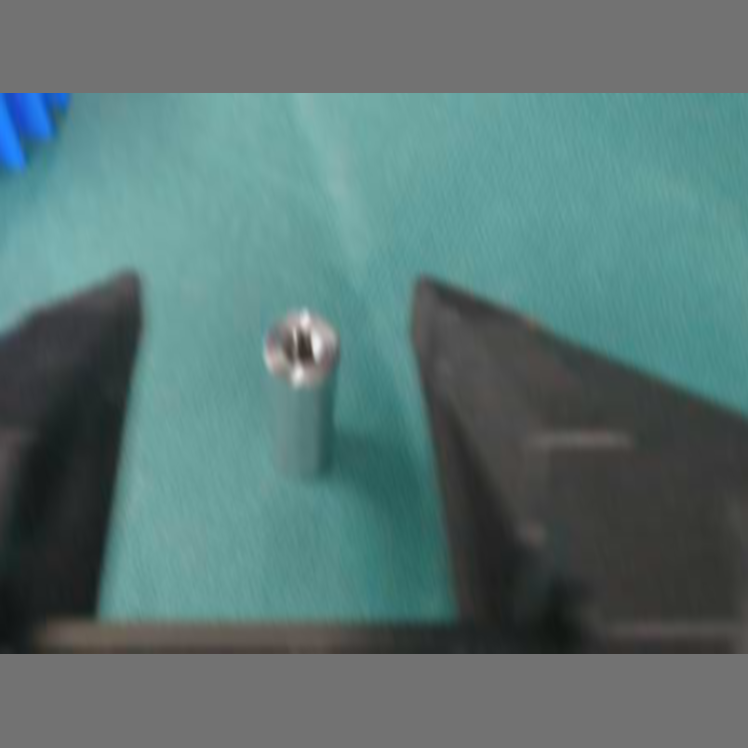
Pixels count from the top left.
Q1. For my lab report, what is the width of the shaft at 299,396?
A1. 1.0 cm

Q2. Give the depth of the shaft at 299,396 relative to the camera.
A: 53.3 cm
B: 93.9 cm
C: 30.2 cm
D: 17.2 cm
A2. D

